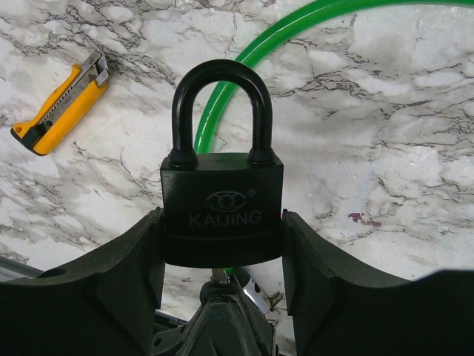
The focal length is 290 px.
A robot ignoring depth compares the image sizes of the yellow-and-black utility knife at pixel column 72, row 99 and the glossy green hose at pixel column 318, row 11. Would it underestimate or overestimate the true size of the yellow-and-black utility knife at pixel column 72, row 99 relative to the glossy green hose at pixel column 318, row 11?
Answer: underestimate
To list the black padlock at pixel column 223, row 196 after the glossy green hose at pixel column 318, row 11 when naming things across the image from one edge to the other, which edge, right or left, do you begin at?
Answer: right
Which direction of camera yaw, right or left, would take the yellow-and-black utility knife at pixel column 72, row 99 farther from the middle of the image?
Answer: right
Were the two exactly the same model, which would appear bigger in this gripper's view, the yellow-and-black utility knife at pixel column 72, row 99 or the black padlock at pixel column 223, row 196?
Answer: the black padlock
Suppose the picture is mirrored top-to-bottom. Is the glossy green hose at pixel column 318, row 11 then to the right or left of the yellow-and-black utility knife at pixel column 72, row 99?
Answer: right
